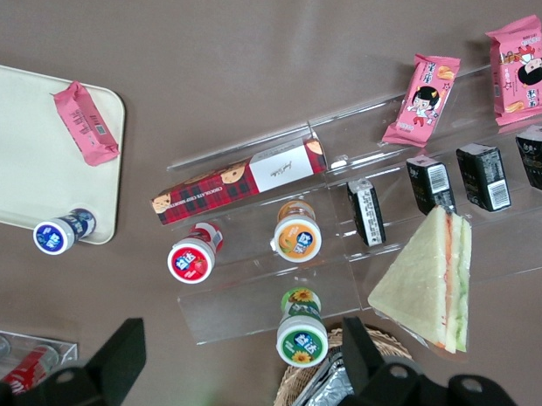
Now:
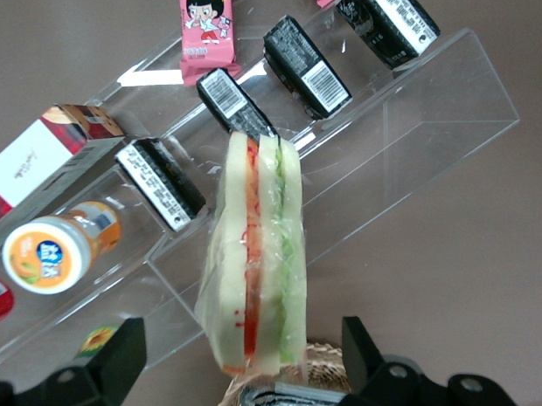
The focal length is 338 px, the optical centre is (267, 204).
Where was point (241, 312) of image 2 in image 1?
[444, 318]
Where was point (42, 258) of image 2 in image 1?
[298, 241]
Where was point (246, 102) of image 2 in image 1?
[448, 187]
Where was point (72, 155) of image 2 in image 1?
[312, 173]
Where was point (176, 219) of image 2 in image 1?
[373, 239]
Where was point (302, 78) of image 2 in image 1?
[488, 186]
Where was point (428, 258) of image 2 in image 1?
[485, 304]
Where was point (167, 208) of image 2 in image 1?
[371, 231]
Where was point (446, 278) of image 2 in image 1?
[491, 321]
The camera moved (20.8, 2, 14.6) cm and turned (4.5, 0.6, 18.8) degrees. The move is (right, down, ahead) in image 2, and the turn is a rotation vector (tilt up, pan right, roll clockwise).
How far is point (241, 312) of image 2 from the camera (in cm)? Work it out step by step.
Same point in image 1: (444, 318)
Lens distortion: small
Corrected for the turn = (444, 318) rotated by (-4.5, -0.6, -18.8) degrees = (476, 283)
Disparity in x = 476 − 241 = 235 px
Pixels from centre = 476 − 267 = 209 px
Depth = (focal length × move right − pixels from centre × move ahead) ÷ disparity = (338 × 20.8 − 209 × 14.6) ÷ 235 = (7030.4 − 3051.4) ÷ 235 = 3979 ÷ 235 = 16.9 cm
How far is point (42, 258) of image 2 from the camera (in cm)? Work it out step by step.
Same point in image 1: (298, 241)
Lens distortion: small
Corrected for the turn = (298, 241) rotated by (-4.5, -0.6, -18.8) degrees = (310, 256)
Disparity in x = 310 − 42 = 268 px
Pixels from centre = 310 − 267 = 43 px
Depth = (focal length × move right − pixels from centre × move ahead) ÷ disparity = (338 × 20.8 − 43 × 14.6) ÷ 268 = (7030.4 − 627.8) ÷ 268 = 6402.6 ÷ 268 = 23.9 cm
